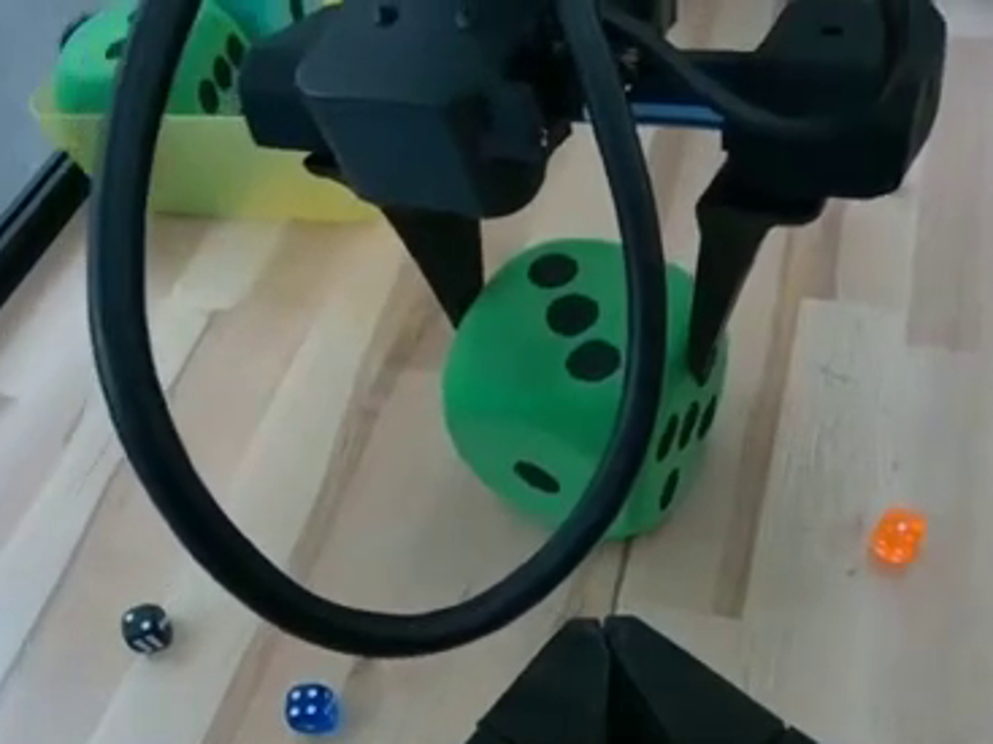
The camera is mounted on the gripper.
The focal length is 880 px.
How distant is the die near 583,380 from the gripper fingertips?
6.7 inches
